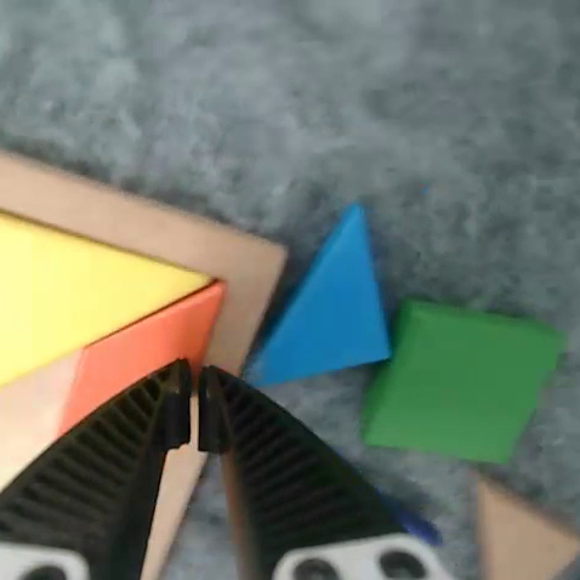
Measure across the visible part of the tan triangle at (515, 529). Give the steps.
Physical size: about 2.2 cm
Endpoints: (477, 529), (568, 529)
Size in the image = 568 - 477 = 91 px
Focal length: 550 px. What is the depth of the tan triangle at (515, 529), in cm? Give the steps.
Distance from the camera = focal length * physical size / size in the image = 550 * 2.2 / 91 = 13.3 cm
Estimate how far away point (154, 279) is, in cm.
11.3
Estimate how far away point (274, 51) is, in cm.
10.8
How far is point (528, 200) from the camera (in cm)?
11.6
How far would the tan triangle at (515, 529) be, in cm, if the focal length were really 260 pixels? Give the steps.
Distance from the camera = focal length * physical size / size in the image = 260 * 2.2 / 91 = 6.3 cm
